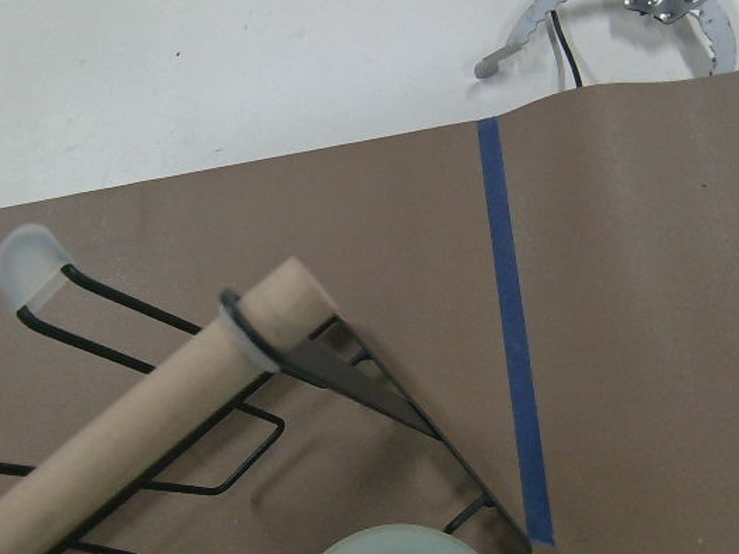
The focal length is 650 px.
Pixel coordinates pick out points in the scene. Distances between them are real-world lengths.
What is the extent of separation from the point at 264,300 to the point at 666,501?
0.669 feet

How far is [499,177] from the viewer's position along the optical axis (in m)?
0.310

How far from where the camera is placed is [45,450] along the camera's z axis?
0.324 m

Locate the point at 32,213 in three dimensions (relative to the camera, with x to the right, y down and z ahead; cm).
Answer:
(-19.6, -3.7, 37.5)

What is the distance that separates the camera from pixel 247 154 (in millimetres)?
485

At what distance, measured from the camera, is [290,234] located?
328mm

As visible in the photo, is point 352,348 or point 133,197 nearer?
point 352,348

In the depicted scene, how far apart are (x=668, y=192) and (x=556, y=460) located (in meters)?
0.125

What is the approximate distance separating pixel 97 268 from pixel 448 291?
191mm

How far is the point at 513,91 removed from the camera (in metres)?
0.444

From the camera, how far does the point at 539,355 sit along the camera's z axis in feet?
0.916

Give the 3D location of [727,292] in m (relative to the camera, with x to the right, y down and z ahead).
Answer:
(0.145, 0.006, 0.269)

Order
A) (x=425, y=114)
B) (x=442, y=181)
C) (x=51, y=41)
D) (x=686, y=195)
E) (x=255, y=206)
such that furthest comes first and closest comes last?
1. (x=51, y=41)
2. (x=425, y=114)
3. (x=255, y=206)
4. (x=442, y=181)
5. (x=686, y=195)

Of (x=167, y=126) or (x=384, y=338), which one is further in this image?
(x=167, y=126)

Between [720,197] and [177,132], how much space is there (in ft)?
1.253

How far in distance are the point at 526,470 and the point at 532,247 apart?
9.7 cm

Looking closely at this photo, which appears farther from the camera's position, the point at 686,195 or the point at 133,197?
the point at 133,197

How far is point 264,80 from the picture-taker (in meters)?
0.500

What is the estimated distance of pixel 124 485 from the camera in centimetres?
12.5

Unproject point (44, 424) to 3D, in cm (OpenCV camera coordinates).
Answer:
(-16.7, 7.6, 32.9)

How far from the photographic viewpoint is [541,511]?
26.0 cm

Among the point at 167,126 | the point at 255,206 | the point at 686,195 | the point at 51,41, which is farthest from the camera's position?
the point at 51,41

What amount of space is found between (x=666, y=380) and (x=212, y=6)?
0.451m
